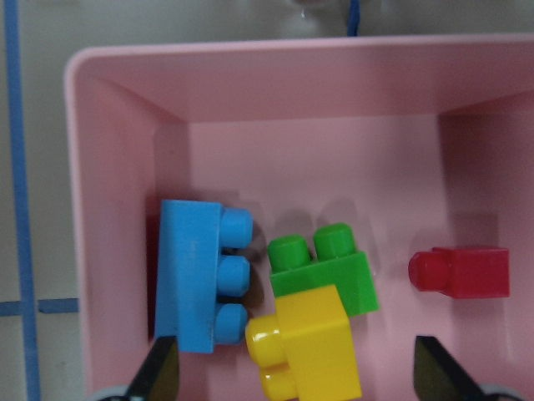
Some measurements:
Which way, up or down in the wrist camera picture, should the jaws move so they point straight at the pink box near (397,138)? up
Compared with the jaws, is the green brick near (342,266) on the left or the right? right
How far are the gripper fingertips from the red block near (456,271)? about 0.152 m
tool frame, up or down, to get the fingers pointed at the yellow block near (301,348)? down
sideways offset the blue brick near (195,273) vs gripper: left 0.063 m
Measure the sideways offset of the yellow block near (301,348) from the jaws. right 0.006 m
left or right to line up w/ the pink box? right
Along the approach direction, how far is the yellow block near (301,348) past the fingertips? about 0.059 m
